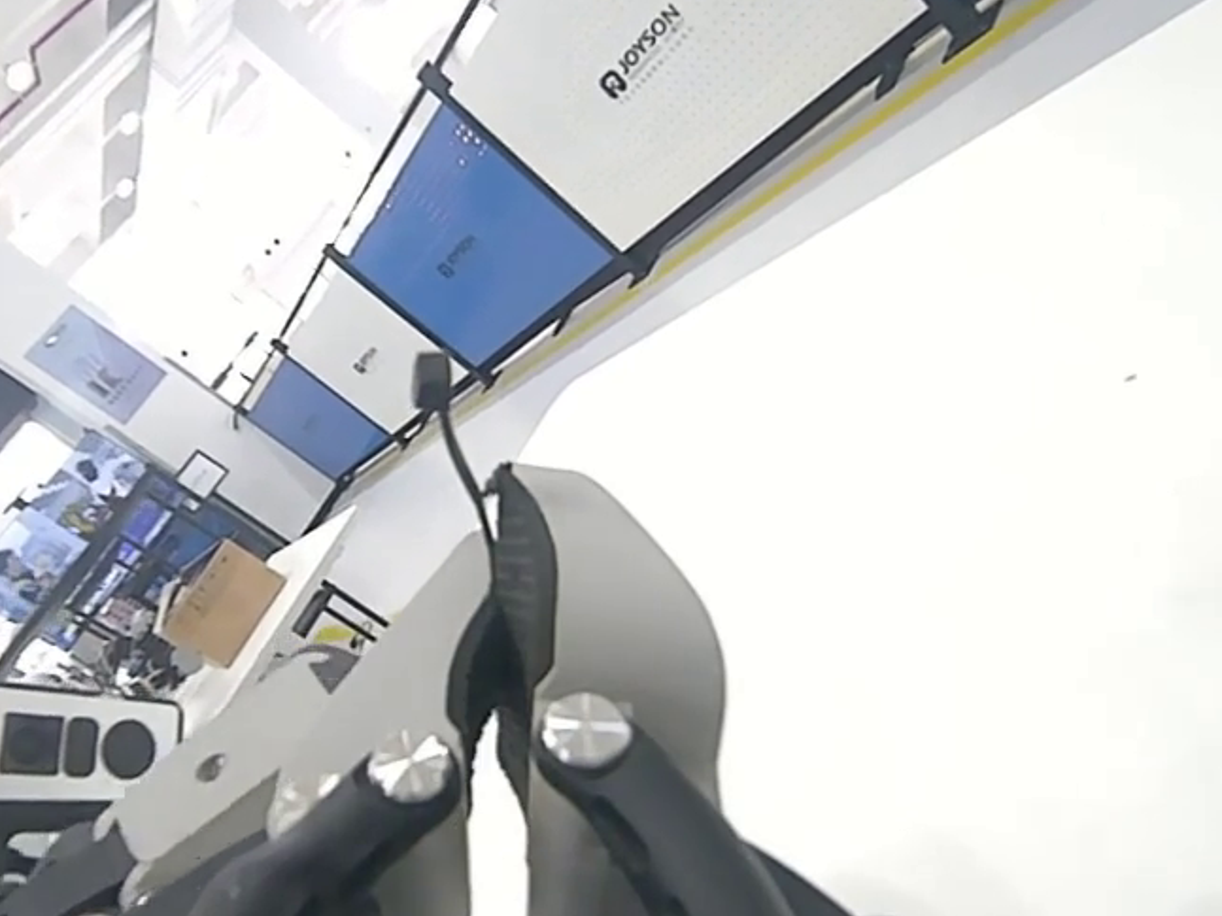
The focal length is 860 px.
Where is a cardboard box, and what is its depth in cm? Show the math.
Position in the image: (221, 605)
Endpoints: (191, 649), (251, 555)
Size in the image = √((251 - 191)² + (649 - 555)²) = 112 px
Physical size ≈ 22.2 cm
Depth = focal length × physical size / size in the image = 860 × 22.2 / 112 = 170.5 cm
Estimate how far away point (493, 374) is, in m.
4.03
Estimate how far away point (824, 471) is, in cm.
37.3
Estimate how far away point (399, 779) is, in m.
0.08
